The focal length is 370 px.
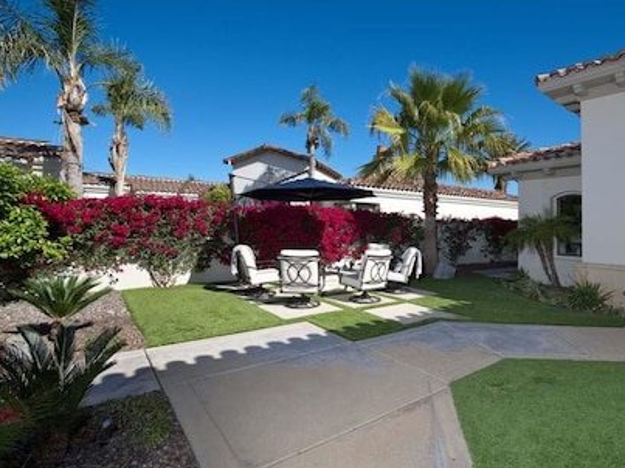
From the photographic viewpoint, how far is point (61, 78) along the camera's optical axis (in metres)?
13.6

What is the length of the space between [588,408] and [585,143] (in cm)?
644

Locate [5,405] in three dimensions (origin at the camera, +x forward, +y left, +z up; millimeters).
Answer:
(2974, 2039, -1153)

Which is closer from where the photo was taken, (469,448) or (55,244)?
(469,448)

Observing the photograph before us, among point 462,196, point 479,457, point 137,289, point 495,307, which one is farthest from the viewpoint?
point 462,196

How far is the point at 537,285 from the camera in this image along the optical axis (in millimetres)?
8784

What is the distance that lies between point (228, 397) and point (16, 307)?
5.92 meters

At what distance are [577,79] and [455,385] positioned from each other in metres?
7.04

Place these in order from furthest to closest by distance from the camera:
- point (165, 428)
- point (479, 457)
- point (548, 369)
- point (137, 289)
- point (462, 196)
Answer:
point (462, 196), point (137, 289), point (548, 369), point (165, 428), point (479, 457)

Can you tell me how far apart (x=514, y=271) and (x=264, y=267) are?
8.82 metres

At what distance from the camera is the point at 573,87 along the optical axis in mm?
7200

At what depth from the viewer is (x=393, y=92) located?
10.8 meters

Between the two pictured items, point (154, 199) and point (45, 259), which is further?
point (154, 199)

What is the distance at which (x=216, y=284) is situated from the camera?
35.9ft

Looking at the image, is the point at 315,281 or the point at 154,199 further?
the point at 154,199

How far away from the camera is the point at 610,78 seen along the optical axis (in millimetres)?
6634

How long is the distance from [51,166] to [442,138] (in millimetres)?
15223

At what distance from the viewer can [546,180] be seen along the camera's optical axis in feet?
32.9

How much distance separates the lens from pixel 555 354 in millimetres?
4720

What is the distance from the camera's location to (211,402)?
389cm

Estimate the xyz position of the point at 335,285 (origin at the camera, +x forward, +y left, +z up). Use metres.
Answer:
(10.25, -0.75, -1.37)

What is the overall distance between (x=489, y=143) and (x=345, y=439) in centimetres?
1003

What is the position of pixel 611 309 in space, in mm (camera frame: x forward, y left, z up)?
(6737, -6036, -1498)
